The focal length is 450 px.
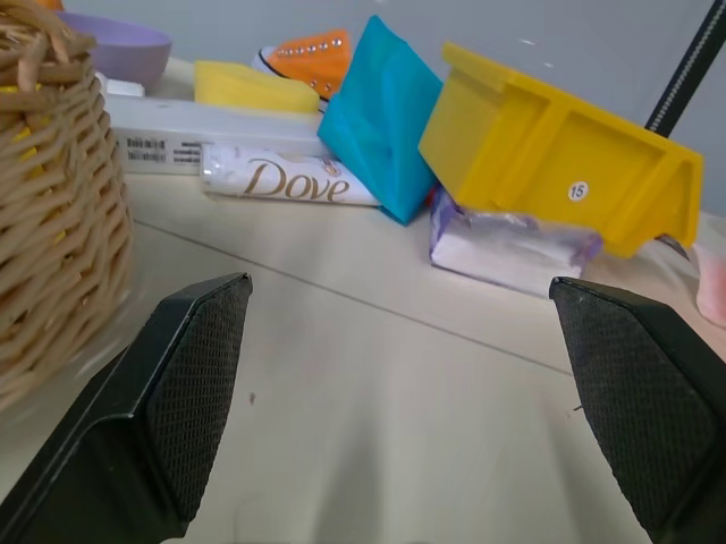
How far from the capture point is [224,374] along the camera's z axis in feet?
0.271

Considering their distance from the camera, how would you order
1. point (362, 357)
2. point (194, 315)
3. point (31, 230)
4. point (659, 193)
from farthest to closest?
point (659, 193) > point (362, 357) > point (31, 230) > point (194, 315)

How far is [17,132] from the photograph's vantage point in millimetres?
116

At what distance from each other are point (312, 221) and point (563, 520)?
22.0cm

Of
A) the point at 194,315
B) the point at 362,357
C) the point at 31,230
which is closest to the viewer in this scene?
the point at 194,315

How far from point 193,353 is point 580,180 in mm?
263

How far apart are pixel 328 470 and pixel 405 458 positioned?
0.029 meters

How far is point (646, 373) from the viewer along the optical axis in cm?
6.9

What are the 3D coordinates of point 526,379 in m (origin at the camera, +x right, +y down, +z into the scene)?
(0.081, 0.052, 0.213)

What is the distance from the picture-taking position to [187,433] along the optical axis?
0.219 feet

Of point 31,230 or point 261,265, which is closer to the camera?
point 31,230

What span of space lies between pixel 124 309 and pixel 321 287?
0.098m

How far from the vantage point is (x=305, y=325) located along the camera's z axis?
0.700ft

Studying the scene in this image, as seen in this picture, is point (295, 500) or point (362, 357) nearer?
point (295, 500)

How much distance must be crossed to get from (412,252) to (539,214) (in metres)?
0.082

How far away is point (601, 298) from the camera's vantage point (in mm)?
83

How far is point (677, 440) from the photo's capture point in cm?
6.2

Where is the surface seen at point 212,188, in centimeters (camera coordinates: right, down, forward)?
(-9.3, -5.4, 28.9)

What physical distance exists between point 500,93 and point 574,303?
0.175 metres

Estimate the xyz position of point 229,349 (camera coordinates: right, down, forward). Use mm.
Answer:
(-25, 15, 87)

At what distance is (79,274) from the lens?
0.146 metres

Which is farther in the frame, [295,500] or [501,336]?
[501,336]

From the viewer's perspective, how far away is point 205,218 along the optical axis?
27.6 centimetres
